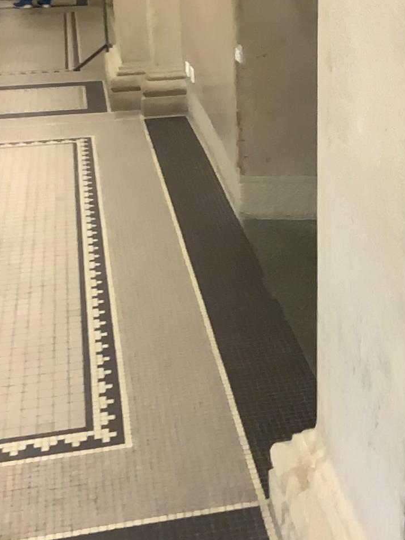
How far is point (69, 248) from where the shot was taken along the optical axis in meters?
3.64

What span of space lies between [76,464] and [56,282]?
42.3 inches

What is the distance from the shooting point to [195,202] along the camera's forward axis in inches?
158

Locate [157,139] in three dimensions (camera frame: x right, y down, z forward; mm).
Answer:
(-245, -714, 4929)

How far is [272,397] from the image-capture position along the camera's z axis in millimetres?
2650

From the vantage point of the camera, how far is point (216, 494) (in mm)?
2280

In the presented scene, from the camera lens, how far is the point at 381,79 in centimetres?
134

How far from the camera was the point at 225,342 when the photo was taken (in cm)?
292

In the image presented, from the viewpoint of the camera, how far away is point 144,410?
263 centimetres

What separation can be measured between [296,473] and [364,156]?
833 millimetres

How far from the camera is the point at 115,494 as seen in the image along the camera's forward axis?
7.55 ft

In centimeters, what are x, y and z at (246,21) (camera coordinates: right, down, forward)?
(17, -100, 356)

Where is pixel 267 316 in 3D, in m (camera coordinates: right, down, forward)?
(0.22, 0.16, 3.09)

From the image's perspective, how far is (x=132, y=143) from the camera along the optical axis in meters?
4.87
